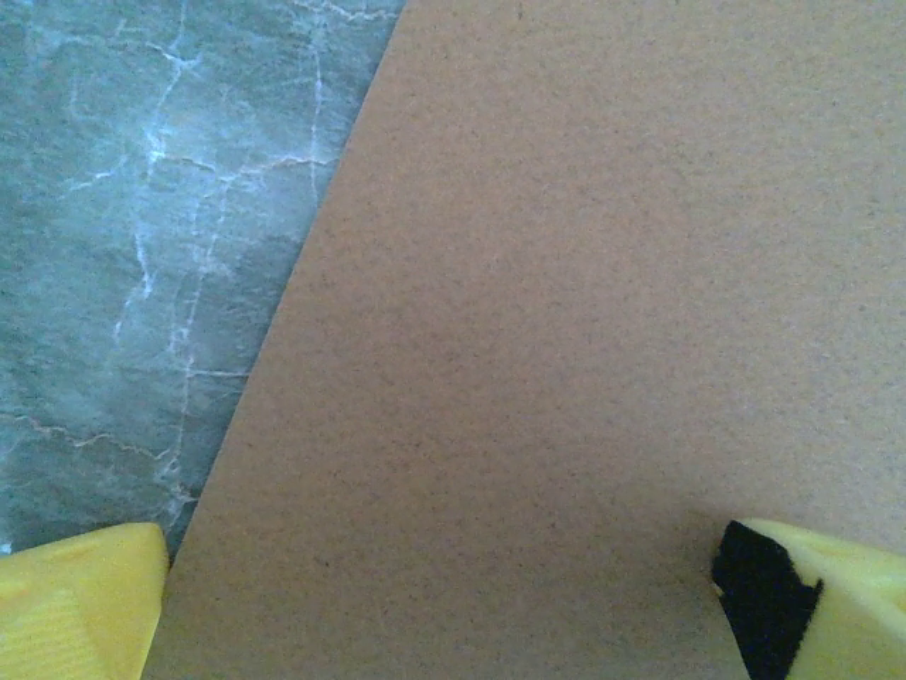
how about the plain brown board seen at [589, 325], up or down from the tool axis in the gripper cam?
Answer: up
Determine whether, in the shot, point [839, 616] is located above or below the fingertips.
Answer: below
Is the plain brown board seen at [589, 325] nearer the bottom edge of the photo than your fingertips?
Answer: no
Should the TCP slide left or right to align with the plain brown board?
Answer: right
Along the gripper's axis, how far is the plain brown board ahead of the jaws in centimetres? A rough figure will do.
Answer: 2
